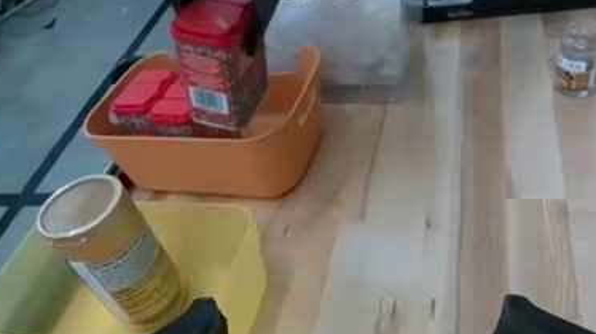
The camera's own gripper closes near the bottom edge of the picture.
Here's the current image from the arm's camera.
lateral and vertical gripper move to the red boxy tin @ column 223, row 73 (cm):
left: 7.4, up: 3.9
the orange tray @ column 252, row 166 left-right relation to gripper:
left
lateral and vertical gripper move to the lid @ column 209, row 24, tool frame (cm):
left: 8.0, up: 7.1
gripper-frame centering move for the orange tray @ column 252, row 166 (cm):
left: 6.2, down: 3.8
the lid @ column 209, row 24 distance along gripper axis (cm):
27.6
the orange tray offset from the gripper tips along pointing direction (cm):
33.6
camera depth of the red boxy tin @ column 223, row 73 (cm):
36.4
